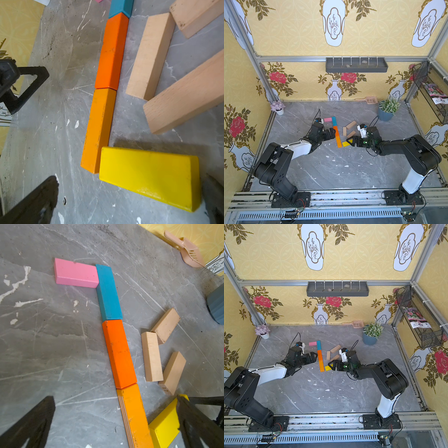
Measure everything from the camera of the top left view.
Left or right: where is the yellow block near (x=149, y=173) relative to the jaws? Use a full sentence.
For alignment with the yellow block near (x=149, y=173), the direction of travel is right.
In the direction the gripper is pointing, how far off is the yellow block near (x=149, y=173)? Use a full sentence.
The fingertips would draw even with the yellow block near (x=149, y=173) after a forward move of 1.5 centimeters.
